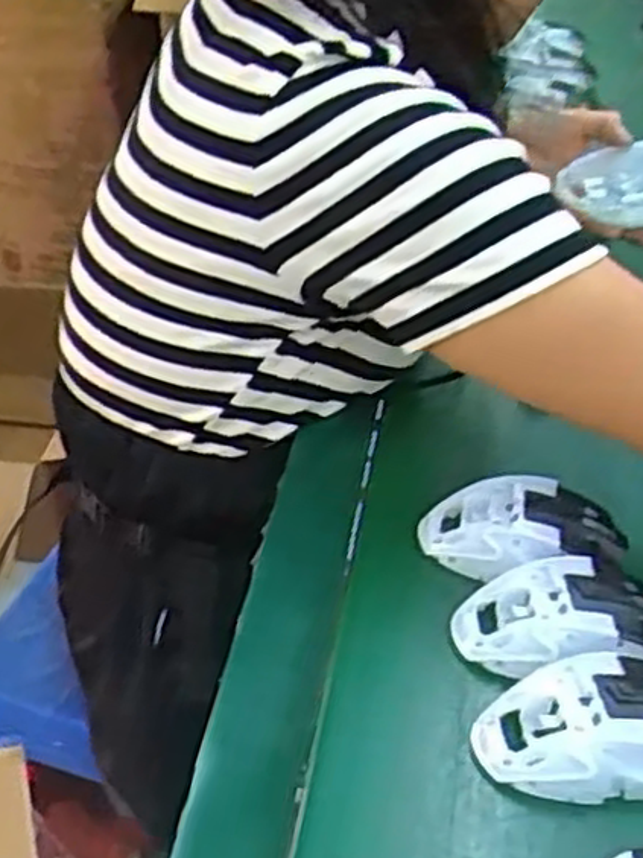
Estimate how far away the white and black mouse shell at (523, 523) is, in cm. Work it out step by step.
Endpoints: (417, 544), (608, 513)
Real size ≈ 11.2 cm
Size in pixels = √((608 - 417)² + (544 - 513)²) = 193 px
Focal length ≈ 1060 px
Depth = focal length · real size / size in pixels = 1060 · 11.2 / 193 = 61.5 cm
